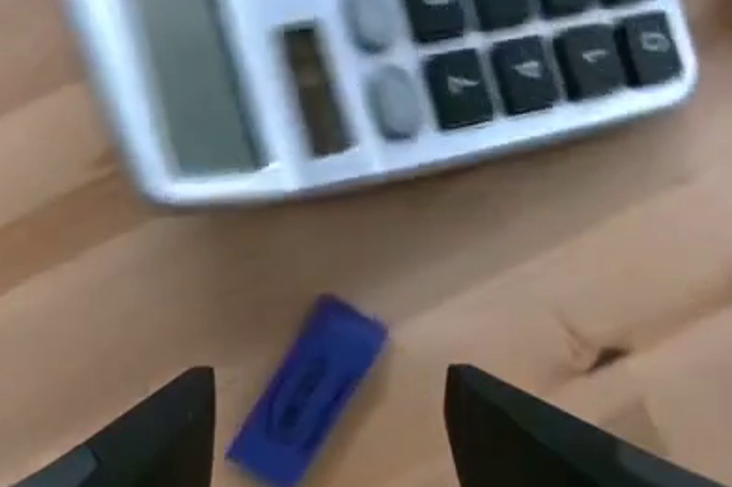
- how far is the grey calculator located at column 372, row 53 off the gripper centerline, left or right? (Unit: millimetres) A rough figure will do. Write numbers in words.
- Ten millimetres right
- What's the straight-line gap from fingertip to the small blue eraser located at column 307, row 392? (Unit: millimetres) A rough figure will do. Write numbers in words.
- Forty-six millimetres
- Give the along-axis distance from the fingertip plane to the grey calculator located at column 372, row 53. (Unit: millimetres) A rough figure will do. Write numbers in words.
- Fifty millimetres
